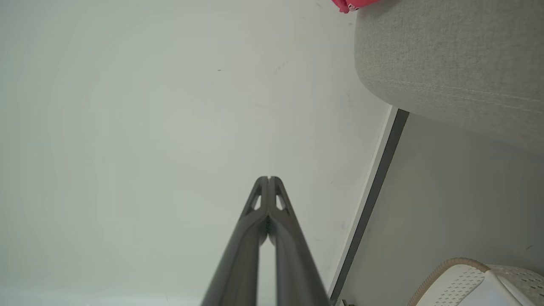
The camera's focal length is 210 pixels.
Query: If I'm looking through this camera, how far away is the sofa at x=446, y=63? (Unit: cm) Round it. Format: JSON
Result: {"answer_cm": 17}
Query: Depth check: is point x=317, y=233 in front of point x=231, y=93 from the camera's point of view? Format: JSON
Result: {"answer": false}
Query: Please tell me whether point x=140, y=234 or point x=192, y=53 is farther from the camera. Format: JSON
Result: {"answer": "point x=140, y=234"}
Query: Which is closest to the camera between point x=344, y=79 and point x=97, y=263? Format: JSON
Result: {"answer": "point x=344, y=79"}
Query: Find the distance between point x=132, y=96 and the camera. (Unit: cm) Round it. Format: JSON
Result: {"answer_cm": 59}
